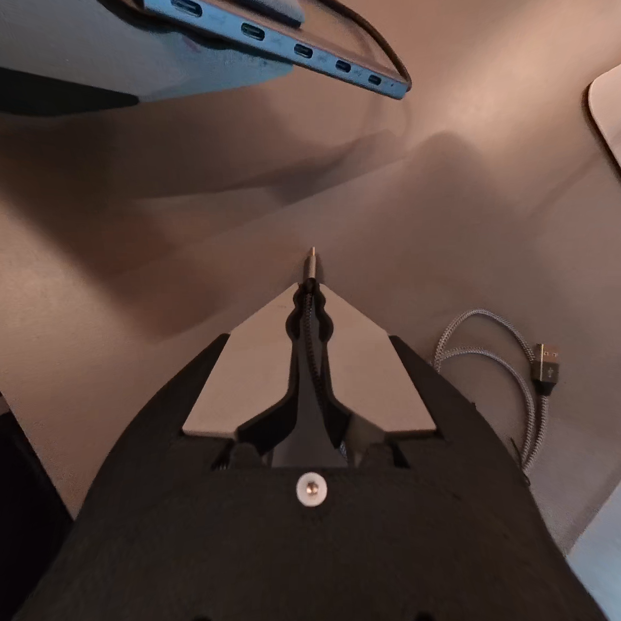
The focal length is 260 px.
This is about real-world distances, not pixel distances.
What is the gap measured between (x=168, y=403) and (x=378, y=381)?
5.9 centimetres

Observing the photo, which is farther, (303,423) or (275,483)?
(303,423)

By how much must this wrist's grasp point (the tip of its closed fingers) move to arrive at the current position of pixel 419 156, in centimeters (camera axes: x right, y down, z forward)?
(7.7, -9.4, 3.1)

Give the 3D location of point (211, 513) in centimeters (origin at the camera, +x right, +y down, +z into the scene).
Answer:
(-1.8, 3.6, 4.6)

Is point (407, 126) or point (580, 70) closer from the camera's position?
point (407, 126)

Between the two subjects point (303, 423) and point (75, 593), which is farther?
point (303, 423)

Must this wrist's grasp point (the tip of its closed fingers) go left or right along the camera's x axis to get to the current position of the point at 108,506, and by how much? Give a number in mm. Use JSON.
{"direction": "left", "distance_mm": 39}

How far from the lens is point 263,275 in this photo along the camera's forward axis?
0.15m

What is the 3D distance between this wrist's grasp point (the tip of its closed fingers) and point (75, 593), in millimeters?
132

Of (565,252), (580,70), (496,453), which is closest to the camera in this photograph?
(496,453)

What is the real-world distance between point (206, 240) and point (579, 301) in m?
0.28

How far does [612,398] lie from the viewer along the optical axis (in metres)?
0.20

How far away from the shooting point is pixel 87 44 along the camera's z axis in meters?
0.09

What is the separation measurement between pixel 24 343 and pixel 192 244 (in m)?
0.09

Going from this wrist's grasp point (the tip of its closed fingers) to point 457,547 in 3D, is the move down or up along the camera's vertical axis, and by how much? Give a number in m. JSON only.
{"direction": "down", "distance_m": 0.054}

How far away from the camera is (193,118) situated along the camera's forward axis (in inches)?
5.91

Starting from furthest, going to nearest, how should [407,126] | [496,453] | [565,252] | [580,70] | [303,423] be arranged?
[580,70], [565,252], [407,126], [303,423], [496,453]

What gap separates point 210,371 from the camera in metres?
0.08

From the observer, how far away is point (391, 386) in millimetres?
76

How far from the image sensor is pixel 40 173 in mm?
130

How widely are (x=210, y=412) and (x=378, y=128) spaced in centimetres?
20.1

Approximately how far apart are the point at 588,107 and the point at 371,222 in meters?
0.24

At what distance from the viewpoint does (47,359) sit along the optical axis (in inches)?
4.86

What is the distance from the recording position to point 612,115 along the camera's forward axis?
22.9cm

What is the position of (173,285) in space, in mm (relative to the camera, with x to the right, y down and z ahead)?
(-73, -13, 140)

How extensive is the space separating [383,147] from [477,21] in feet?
0.49

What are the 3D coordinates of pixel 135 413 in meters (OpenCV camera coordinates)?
(-0.087, 0.051, 0.130)
